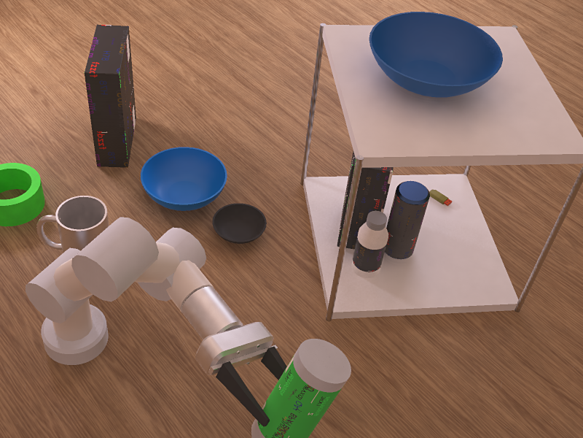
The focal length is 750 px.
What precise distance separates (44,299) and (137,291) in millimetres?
208

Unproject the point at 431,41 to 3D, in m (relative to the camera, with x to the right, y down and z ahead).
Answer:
(0.204, -0.259, 1.089)

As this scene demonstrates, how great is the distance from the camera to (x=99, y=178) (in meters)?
1.33

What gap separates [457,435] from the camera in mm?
1031

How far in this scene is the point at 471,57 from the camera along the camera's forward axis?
41.94 inches

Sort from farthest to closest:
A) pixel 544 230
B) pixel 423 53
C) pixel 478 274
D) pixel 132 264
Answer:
1. pixel 544 230
2. pixel 478 274
3. pixel 423 53
4. pixel 132 264

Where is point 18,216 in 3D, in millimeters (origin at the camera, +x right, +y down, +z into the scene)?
(-449, -4, 1225)

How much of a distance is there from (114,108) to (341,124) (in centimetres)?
46.5

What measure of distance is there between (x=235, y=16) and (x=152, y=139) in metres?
0.49

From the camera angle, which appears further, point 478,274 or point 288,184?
point 288,184

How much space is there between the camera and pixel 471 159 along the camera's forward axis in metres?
0.95

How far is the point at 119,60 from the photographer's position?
1.24m

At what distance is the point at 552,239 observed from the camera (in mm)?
1073

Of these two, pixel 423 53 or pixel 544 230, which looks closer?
pixel 423 53

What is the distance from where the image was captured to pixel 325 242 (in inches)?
48.97

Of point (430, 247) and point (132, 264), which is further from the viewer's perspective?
point (430, 247)

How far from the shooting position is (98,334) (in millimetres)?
1057

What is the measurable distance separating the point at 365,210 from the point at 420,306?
0.564 feet

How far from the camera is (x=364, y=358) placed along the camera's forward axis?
43.65 inches

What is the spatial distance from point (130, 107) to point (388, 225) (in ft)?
1.73

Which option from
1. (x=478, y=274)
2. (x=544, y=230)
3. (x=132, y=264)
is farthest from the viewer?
(x=544, y=230)

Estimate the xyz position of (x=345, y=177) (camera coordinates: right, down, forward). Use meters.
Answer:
(0.098, -0.075, 1.362)

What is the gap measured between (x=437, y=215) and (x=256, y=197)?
321mm
